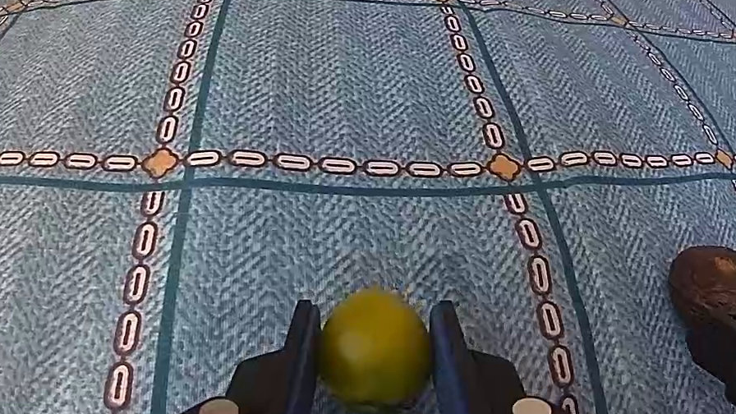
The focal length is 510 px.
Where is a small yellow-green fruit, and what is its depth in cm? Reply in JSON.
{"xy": [374, 355], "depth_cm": 10.9}
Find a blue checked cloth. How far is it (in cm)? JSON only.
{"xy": [77, 191], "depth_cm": 15.6}
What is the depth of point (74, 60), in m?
0.20
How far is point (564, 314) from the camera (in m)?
0.15
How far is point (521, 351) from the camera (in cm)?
14.3
